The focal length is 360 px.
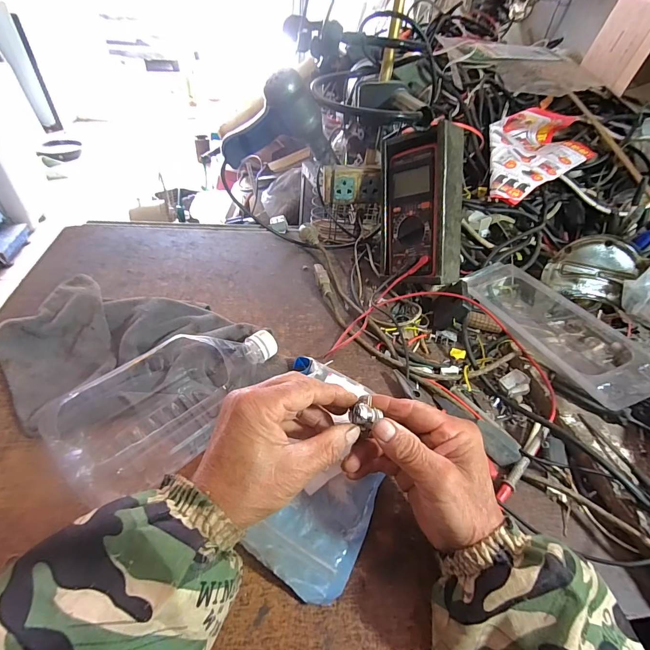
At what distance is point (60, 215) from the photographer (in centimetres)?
222.5

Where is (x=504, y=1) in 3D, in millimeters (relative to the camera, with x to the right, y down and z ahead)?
(620, -1115, 1255)

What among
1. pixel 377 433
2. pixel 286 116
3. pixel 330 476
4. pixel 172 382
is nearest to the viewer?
pixel 377 433

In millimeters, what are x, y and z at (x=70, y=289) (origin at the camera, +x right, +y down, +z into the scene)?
(-312, -44, 446)

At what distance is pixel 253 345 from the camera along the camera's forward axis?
38.3cm

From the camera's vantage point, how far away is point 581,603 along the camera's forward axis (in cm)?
22.2

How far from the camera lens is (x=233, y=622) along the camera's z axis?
10.48 inches

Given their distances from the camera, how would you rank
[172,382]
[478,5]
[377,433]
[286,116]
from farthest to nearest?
[478,5]
[286,116]
[172,382]
[377,433]

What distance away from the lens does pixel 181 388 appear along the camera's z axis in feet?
1.29

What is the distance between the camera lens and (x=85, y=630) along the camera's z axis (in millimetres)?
181

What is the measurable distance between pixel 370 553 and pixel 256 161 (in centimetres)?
208.7

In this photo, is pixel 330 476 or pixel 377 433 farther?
pixel 330 476

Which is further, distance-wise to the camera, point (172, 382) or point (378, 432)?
point (172, 382)

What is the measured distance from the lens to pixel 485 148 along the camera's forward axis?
663 mm

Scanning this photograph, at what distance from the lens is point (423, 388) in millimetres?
451

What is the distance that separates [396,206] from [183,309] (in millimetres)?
336

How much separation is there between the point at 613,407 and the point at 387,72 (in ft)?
1.68

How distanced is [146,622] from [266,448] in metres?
0.10

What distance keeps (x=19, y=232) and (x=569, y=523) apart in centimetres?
252.0

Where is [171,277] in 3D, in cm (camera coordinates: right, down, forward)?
(-23.3, -7.2, 55.1)

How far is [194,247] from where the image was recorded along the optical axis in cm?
61.5

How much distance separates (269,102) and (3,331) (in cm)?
44.4

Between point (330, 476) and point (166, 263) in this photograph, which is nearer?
point (330, 476)
